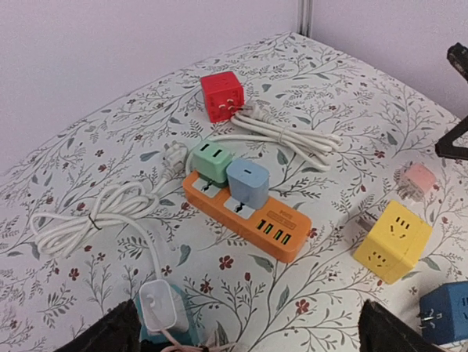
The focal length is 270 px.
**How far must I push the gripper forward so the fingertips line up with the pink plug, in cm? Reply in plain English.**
For the fingertips to be even with the pink plug, the arm must advance 22.3 cm.

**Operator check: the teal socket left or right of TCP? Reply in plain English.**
With respect to the fingers, the teal socket is located on the left.

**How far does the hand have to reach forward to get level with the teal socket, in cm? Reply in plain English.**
The teal socket lies ahead of the gripper tips, along the gripper axis, by 20.0 cm.

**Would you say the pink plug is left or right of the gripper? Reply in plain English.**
With respect to the fingers, the pink plug is located on the right.

